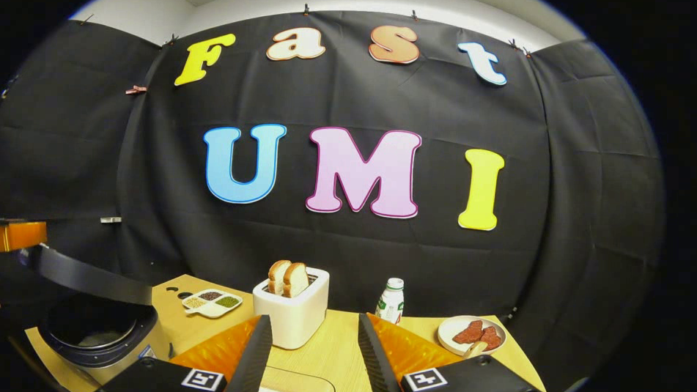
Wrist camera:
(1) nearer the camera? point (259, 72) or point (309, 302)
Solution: I'd say point (309, 302).
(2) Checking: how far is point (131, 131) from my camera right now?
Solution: Somewhere near 64.3 centimetres.
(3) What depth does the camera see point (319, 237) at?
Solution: It's 72.1 centimetres away.
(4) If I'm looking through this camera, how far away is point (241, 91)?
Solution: Somewhere near 74.9 centimetres.
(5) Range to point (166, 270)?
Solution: Approximately 70.5 centimetres.
